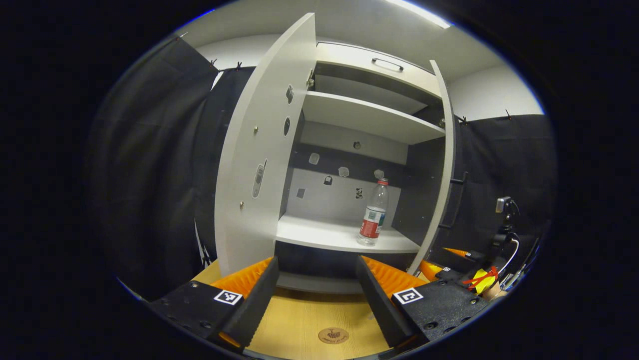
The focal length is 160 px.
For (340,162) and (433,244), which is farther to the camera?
(340,162)

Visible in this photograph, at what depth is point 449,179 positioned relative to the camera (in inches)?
13.91

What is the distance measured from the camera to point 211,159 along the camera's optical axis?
0.76 metres

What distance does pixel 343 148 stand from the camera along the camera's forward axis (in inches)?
26.69

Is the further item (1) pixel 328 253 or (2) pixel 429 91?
(1) pixel 328 253

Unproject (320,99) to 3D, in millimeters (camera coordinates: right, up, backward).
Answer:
(5, 287, -422)

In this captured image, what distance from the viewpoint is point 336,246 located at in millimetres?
407

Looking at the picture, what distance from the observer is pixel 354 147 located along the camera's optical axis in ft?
2.23

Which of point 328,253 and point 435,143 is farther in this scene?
point 328,253

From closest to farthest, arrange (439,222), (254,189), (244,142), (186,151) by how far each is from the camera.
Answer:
(244,142) → (254,189) → (439,222) → (186,151)

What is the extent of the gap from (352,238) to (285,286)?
0.931 ft

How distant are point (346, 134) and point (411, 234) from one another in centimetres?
55.0

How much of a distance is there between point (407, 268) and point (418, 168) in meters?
0.45

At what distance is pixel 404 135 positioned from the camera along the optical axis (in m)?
0.57

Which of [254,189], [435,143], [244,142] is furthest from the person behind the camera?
[435,143]

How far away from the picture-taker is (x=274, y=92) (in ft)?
0.59

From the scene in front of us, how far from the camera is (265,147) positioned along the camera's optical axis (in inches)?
8.38

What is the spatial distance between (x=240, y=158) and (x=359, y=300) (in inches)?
27.30

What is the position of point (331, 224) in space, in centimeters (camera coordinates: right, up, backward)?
(5.0, -18.3, -60.8)

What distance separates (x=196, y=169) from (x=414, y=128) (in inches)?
41.82

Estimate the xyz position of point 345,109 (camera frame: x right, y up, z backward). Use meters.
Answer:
(0.088, 0.276, -0.473)

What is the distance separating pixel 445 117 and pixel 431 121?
0.10 meters

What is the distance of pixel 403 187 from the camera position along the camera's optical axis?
66.3 cm
